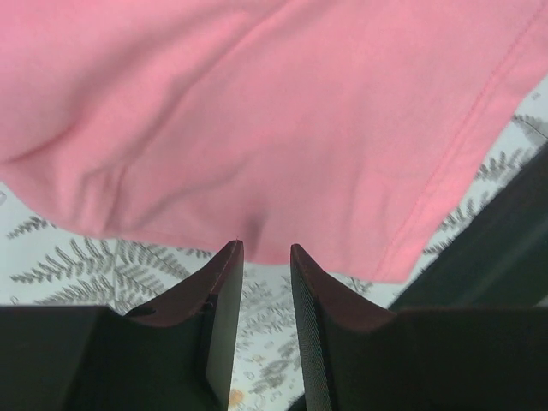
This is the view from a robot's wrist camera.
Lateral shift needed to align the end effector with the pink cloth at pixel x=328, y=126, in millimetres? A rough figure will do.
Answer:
right by 30
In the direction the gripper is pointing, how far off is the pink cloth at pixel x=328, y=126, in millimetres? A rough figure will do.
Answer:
48
